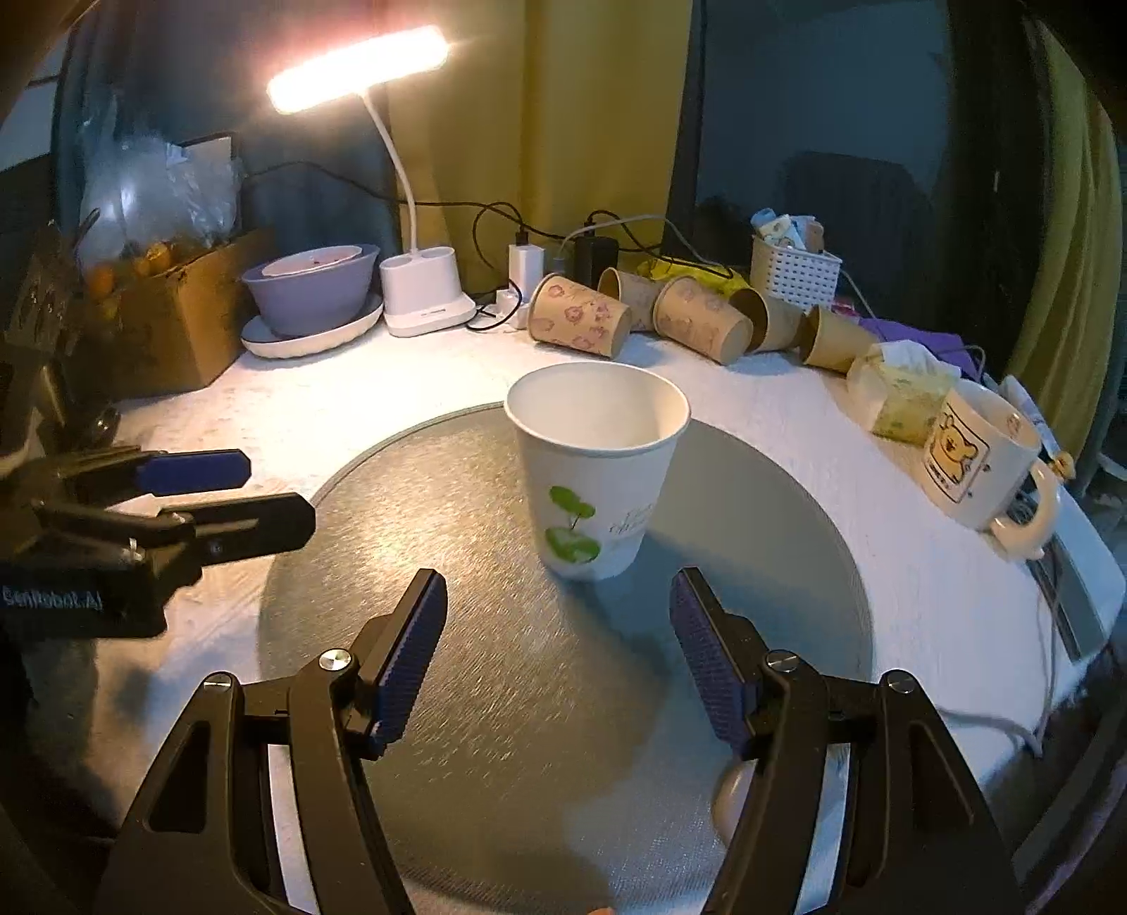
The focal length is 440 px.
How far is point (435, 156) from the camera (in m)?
0.38
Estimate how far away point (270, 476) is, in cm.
24.6
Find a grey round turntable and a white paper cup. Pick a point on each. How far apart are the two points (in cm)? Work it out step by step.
Grey round turntable: at (494, 740), depth ~ 13.5 cm
White paper cup: at (599, 472), depth ~ 14.9 cm
Difference in the image plane ~ 10.6 cm
Depth difference = 14.9 - 13.5 = 1.4 cm
Total distance = sqrt(difference in the image plane**2 + depth difference**2) = sqrt(10.6**2 + 1.4**2) = 10.7 cm
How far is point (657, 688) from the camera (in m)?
0.15
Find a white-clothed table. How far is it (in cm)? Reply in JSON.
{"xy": [811, 423], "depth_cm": 32.2}
